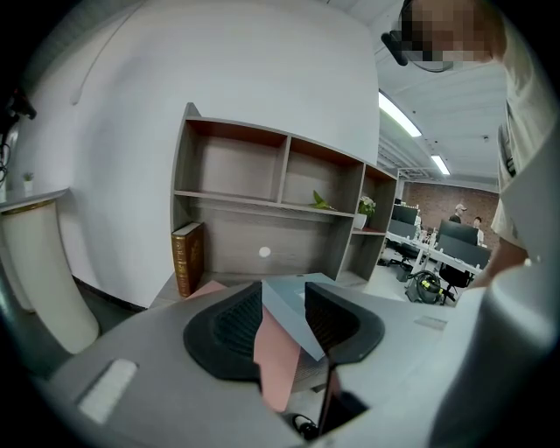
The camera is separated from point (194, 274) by 0.391m.
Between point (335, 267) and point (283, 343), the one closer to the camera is point (283, 343).
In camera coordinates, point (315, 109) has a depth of 0.464m.
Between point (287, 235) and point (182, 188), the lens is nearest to point (182, 188).
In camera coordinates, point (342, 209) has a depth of 0.541m.
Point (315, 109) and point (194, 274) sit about 0.809m from each other.
